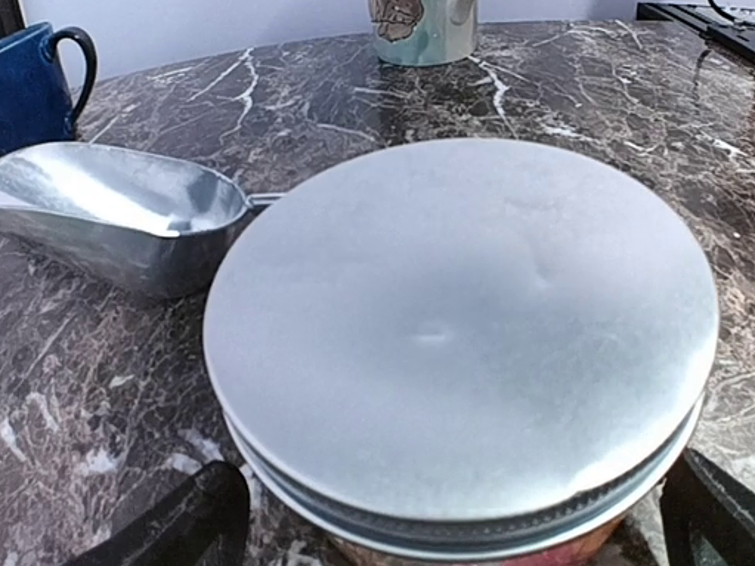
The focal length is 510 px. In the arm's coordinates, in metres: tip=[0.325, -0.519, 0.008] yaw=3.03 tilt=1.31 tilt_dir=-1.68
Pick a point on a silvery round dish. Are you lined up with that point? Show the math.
Silvery round dish: at (463, 330)
Where the gripper would land if it went straight down: (456, 490)
Error right in the image ~ 0.001 m
Error up in the image ~ 0.005 m
Image right, in the arm's axes = (cos(yaw), sin(yaw)) = (cos(3.03), sin(3.03)) = (-0.994, 0.111)
Image up, in the arm's axes = (-sin(yaw), cos(yaw)) = (-0.111, -0.994)
Move = error right * image right + error up * image up = 0.001 * (-0.994, 0.111) + 0.005 * (-0.111, -0.994) = (-0.002, -0.005) m
Target = tip + move = (0.325, -0.519) + (-0.002, -0.005) = (0.323, -0.524) m
Distance to move = sqrt((-0.002)**2 + (-0.005)**2) = 0.005 m
Lined up (within 0.02 m)? 0.005 < 0.02, so yes
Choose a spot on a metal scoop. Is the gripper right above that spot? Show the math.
Metal scoop: at (124, 226)
Where the gripper would land if it went straight down: (456, 490)
Error right in the image ~ -0.094 m
Error up in the image ~ 0.061 m
Image right, in the arm's axes = (cos(yaw), sin(yaw)) = (cos(3.03), sin(3.03)) = (-0.994, 0.111)
Image up, in the arm's axes = (-sin(yaw), cos(yaw)) = (-0.111, -0.994)
Move = error right * image right + error up * image up = -0.094 * (-0.994, 0.111) + 0.061 * (-0.111, -0.994) = (0.087, -0.071) m
Target = tip + move = (0.325, -0.519) + (0.087, -0.071) = (0.412, -0.590) m
Distance to move = sqrt(0.087**2 + (-0.071)**2) = 0.112 m
Lined up (within 0.02 m)? 0.112 >= 0.02, so no
